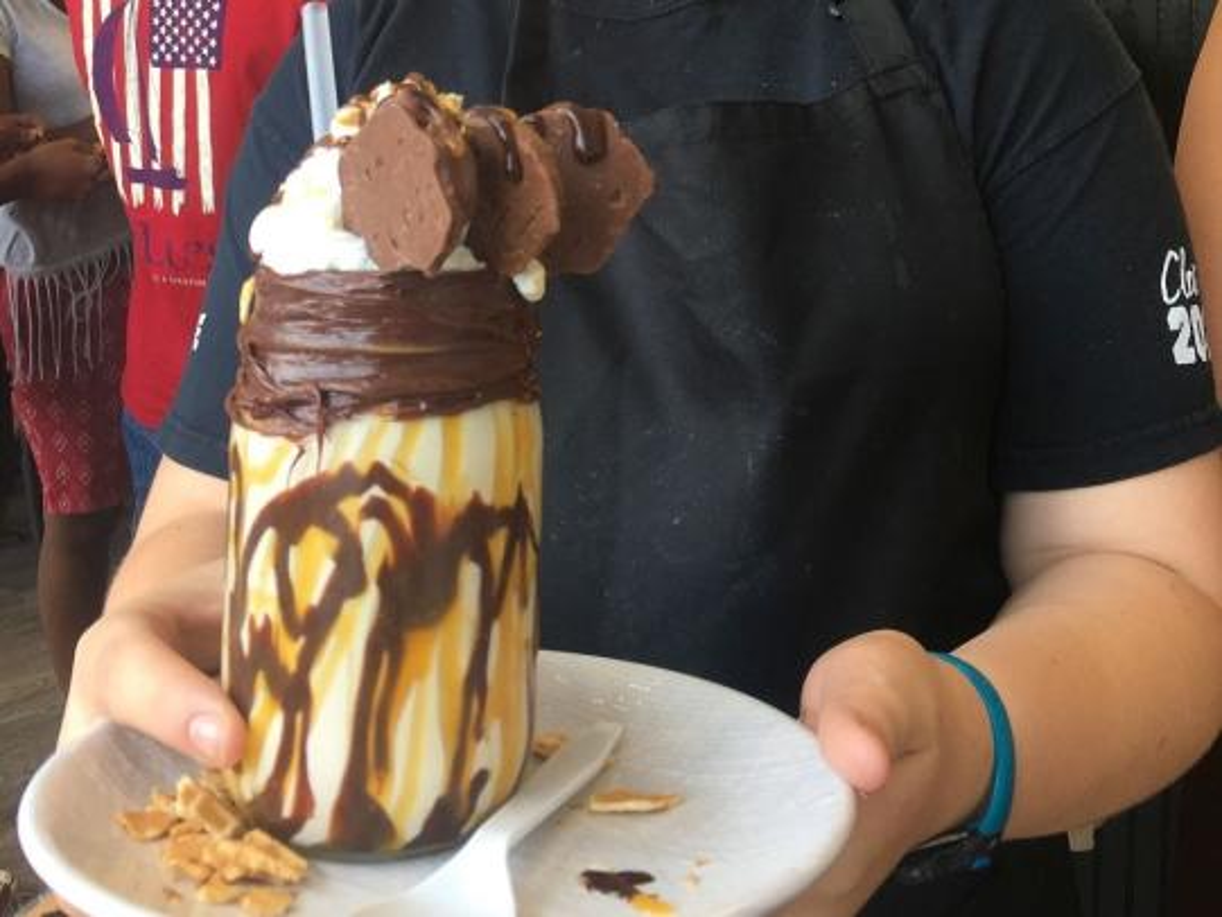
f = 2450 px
Input: How far away does the blue wristband sit from the point where this was shot in cm?
Output: 76.5
Input: Hey, which is nearer the camera, the whipped cream @ [326, 236] or the spot at [1024, 635]?
Output: whipped cream @ [326, 236]
Input: Is the separation between the ice cream @ [398, 470] and the camera under 40 cm? Return a boolean.
Output: false
Input: Which lies at a shorter distance from the camera: the chocolate ganache rim or the spot at [726, 236]?
Output: chocolate ganache rim
Input: For this image, is the spot at [385, 638] less than 110 cm away from the camera? Return a boolean.
Output: true
Input: Would you say the spot at [857, 746] lies more than 30 cm from where the camera is? Return a boolean.
Output: true
Input: What's the distance between the blue wristband @ [994, 807] and the ice cream @ [398, 470] in cm?
Output: 23.4
